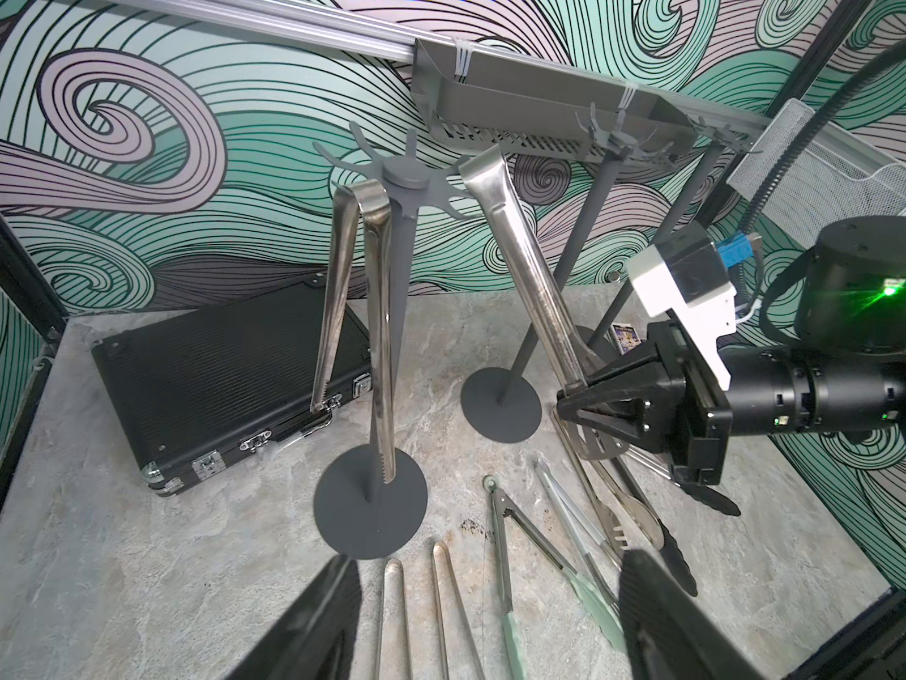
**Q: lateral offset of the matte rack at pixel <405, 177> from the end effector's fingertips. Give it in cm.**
Just about 4.5cm to the left.

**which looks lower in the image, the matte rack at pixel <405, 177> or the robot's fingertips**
The robot's fingertips are lower in the image.

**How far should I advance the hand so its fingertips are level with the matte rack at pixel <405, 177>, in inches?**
Approx. 6.3in.

